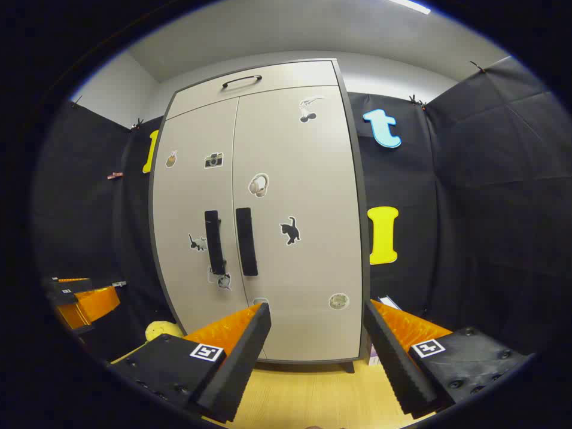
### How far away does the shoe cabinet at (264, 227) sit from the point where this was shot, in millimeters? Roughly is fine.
380 millimetres

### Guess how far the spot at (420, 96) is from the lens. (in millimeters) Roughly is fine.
857 millimetres

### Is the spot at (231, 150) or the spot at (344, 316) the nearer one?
the spot at (344, 316)

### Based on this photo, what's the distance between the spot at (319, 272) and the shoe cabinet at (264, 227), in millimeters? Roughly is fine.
150 millimetres

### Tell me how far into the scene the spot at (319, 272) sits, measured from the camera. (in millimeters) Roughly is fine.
358 millimetres

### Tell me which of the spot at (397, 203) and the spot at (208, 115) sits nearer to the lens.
the spot at (208, 115)

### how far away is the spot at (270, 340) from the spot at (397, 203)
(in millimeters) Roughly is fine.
862 millimetres

